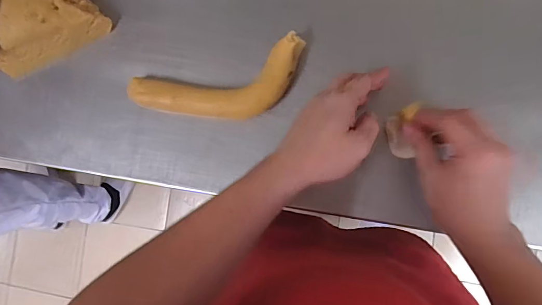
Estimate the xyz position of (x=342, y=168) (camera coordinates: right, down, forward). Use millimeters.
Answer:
(67, 15, 368)

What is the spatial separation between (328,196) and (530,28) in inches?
12.29

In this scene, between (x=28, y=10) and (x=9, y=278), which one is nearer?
(x=28, y=10)

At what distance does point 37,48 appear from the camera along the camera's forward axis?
0.522 m

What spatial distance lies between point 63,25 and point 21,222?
725 millimetres

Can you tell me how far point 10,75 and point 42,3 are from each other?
12.5 cm

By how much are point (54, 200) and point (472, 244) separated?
105.4cm

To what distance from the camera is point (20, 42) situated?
0.510 metres

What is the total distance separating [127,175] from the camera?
0.528 metres

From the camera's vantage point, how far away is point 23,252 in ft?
4.959

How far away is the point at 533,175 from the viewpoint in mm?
450

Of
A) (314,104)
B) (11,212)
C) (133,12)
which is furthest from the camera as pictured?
(11,212)

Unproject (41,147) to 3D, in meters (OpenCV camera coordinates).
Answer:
(-0.328, -0.008, 0.557)

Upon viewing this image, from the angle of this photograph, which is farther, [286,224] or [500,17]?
[286,224]

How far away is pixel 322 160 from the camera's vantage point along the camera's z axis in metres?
0.362

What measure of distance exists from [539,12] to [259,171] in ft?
1.262

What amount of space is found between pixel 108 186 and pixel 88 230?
204 mm

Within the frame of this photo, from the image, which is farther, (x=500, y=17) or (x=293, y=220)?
(x=293, y=220)

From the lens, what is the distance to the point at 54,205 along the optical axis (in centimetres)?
106.8

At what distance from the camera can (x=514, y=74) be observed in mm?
470

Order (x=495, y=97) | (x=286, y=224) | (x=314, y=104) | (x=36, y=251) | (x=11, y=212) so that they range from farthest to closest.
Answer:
1. (x=36, y=251)
2. (x=11, y=212)
3. (x=286, y=224)
4. (x=495, y=97)
5. (x=314, y=104)

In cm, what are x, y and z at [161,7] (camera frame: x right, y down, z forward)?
(-14.8, -19.7, 52.9)

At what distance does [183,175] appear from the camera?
520 mm
